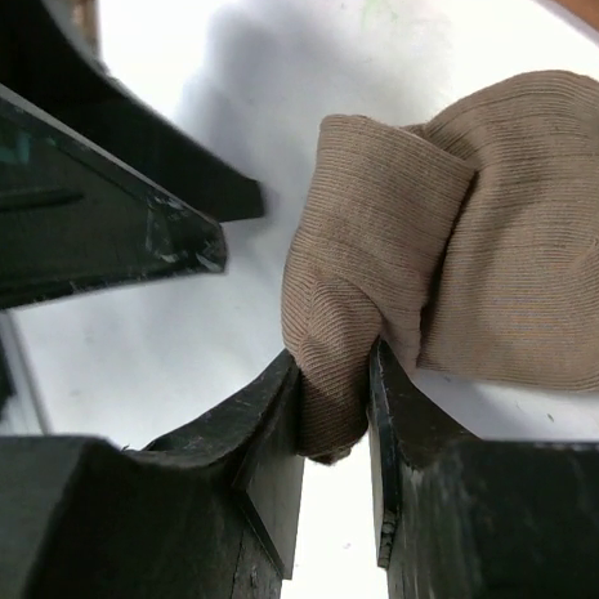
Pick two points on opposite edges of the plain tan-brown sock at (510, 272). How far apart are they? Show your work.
Real size ≈ 7.8 cm
Endpoints: (472, 96), (535, 385)
Apparent size = √((535 - 472)² + (385 - 96)²) = 296 px
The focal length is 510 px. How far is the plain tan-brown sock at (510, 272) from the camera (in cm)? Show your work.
Distance from the camera = focal length × real size / apparent size = 510 × 7.8 / 296 = 13.4 cm
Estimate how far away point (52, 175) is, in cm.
11.7
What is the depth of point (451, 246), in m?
0.137
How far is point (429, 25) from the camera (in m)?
0.162
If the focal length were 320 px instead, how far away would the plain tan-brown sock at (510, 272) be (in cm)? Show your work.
Distance from the camera = focal length × real size / apparent size = 320 × 7.8 / 296 = 8.4 cm
